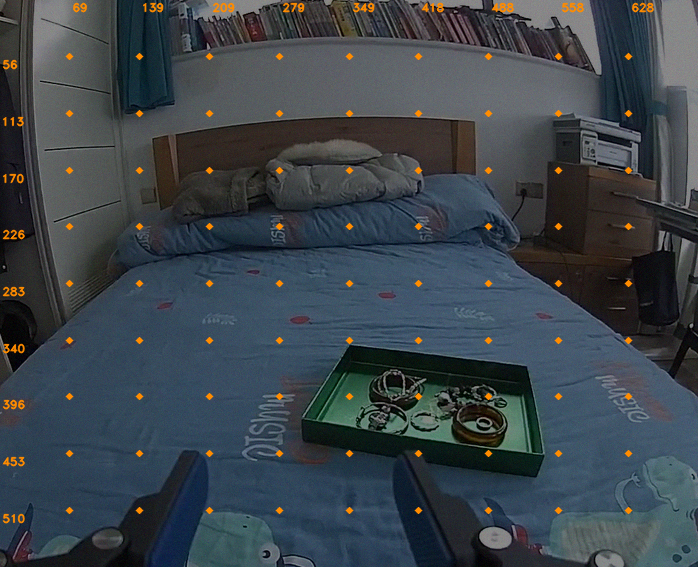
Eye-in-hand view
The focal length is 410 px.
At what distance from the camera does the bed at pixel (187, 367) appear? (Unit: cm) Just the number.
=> 67.6
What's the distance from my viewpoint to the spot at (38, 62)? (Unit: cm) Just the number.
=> 109.7
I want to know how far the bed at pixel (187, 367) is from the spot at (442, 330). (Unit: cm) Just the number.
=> 49.7
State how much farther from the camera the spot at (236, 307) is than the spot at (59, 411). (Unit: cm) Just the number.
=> 41.3
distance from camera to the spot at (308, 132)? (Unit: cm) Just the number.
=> 186.8
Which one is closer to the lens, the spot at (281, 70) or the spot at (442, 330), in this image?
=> spot at (442, 330)
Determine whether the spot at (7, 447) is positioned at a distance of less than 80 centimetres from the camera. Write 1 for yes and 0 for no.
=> 1
